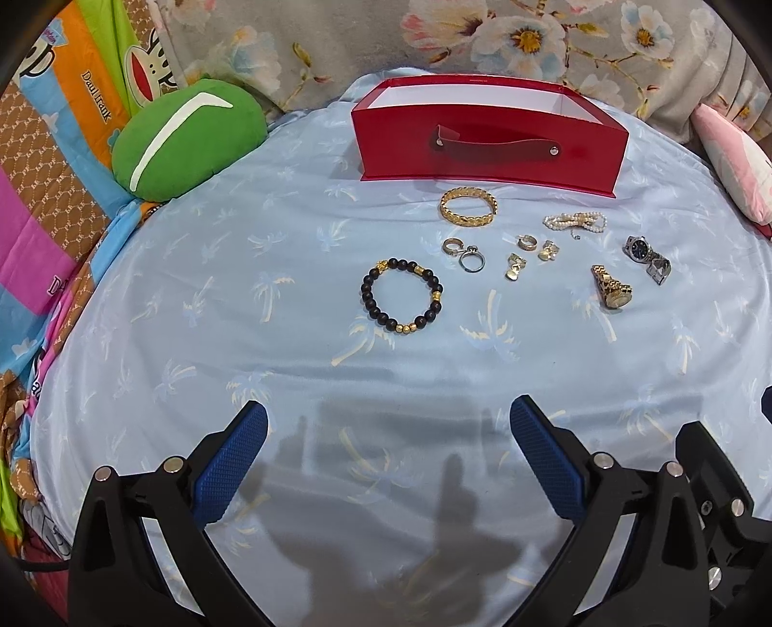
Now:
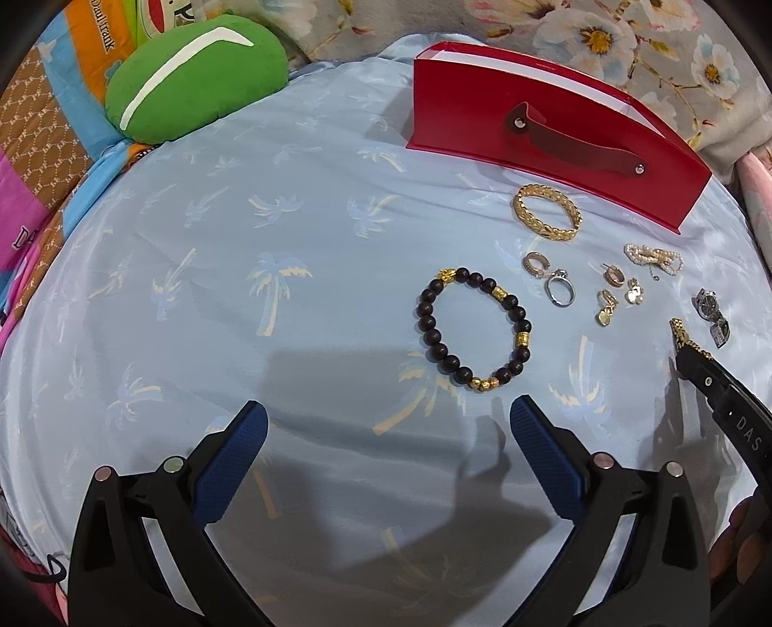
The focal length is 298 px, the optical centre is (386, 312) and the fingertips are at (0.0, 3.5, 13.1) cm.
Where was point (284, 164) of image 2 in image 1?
[271, 209]
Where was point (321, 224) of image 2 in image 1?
[298, 247]
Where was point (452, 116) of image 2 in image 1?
[389, 150]
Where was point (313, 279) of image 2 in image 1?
[295, 284]
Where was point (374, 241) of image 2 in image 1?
[334, 253]
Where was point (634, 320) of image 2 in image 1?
[546, 272]
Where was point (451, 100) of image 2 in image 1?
[385, 137]
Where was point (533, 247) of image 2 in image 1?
[451, 235]
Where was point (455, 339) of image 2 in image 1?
[386, 303]
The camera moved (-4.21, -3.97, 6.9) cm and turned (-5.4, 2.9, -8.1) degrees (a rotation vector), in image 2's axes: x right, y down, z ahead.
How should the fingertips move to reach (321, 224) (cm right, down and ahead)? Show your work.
Match in image 1: (298, 247)
Lens distortion: small
Corrected for the turn = (298, 247) rotated by (5.4, -2.9, 8.1) degrees = (291, 202)
Shift in x = 291 - 321 = -30 px
Pixels from centre = 291 - 386 = -95 px
Depth = (focal length * move right - pixels from centre * move ahead) / shift = (298 * (-4.21) - (-95) * 6.9) / (-30) = (-1254.58 - (-655.5)) / (-30) = -599.08 / (-30) = 20.0 cm
Right of the camera ~ -4.5 cm
Down from the camera ~ -6.3 cm
From the fingertips = (right, down, depth) - fingertips = (-4.5, -6.3, 20.0) - (0.0, 3.5, 13.1) = (-4.5, -9.8, 6.9) cm
Between the fingers? no
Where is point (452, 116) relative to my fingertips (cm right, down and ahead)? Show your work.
Match in image 1: (389, 150)
Lens distortion: too large to triangulate
Depth ~ 21.6 cm
Right of the camera ~ 5.8 cm
Down from the camera ~ -17.3 cm
From the fingertips = (right, down, depth) - fingertips = (5.8, -17.3, 21.6) - (0.0, 3.5, 13.1) = (5.8, -20.8, 8.5) cm
Between the fingers? no
